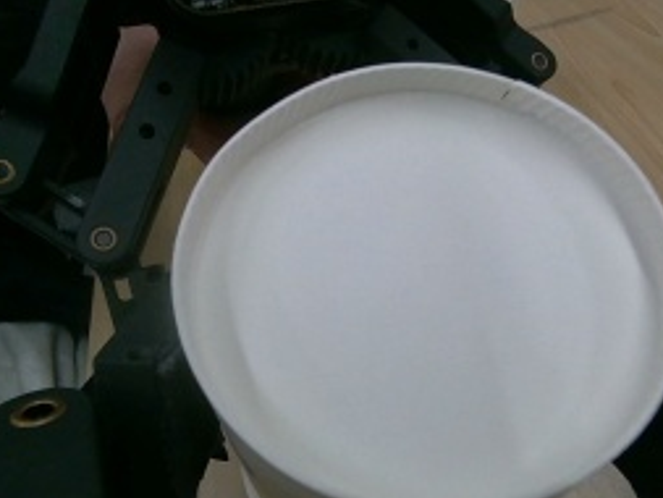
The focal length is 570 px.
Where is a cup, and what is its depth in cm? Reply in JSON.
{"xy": [428, 276], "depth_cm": 7.2}
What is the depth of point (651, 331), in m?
0.07
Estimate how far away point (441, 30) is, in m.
0.15
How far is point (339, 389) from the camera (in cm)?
6.7
